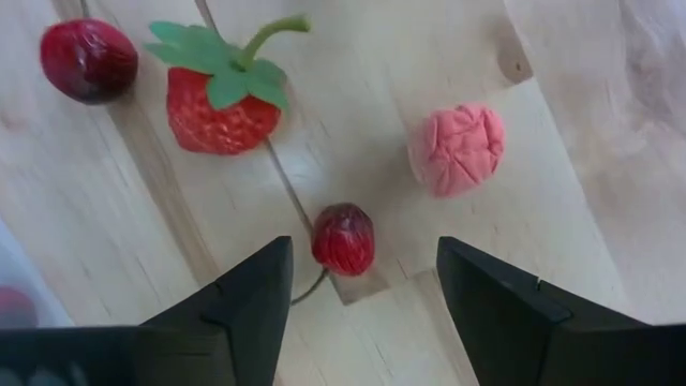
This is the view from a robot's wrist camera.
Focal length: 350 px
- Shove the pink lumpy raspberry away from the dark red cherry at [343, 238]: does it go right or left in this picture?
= right
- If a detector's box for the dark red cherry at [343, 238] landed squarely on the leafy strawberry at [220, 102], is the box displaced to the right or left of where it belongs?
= left
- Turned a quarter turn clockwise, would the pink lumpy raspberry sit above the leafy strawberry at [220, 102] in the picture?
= no
